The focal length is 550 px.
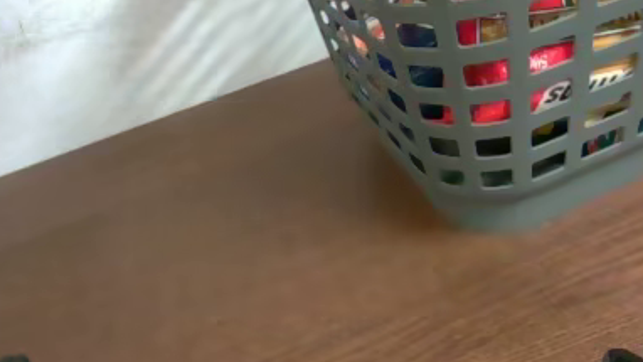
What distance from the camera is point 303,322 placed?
324 mm

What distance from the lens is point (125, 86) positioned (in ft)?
1.944

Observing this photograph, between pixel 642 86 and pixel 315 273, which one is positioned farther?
pixel 315 273

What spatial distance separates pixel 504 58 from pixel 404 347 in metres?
0.156

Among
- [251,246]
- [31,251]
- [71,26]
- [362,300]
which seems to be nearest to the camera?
[362,300]

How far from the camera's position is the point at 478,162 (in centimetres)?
29.1

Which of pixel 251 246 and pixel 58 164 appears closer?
pixel 251 246

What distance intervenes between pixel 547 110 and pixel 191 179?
320 millimetres

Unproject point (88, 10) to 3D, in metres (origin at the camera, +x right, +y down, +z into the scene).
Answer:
(-0.231, -0.168, 0.545)

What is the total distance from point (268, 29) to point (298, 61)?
0.051 meters

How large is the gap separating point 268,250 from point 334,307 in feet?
0.257

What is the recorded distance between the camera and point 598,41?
10.43 inches

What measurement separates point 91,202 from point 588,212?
1.361 ft

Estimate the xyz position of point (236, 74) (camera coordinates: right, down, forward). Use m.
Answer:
(-0.095, -0.119, 0.617)

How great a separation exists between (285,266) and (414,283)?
0.296ft

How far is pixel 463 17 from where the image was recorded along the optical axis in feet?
0.761

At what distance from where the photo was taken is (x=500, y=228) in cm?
33.8

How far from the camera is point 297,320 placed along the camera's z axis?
0.327 meters

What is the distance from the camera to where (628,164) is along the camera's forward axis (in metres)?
0.334

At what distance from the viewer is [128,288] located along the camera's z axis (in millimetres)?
392

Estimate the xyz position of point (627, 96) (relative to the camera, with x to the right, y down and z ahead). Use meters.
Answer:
(0.166, -0.046, 0.294)

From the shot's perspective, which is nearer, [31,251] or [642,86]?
[642,86]

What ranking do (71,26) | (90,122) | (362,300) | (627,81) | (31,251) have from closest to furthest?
(627,81)
(362,300)
(31,251)
(71,26)
(90,122)
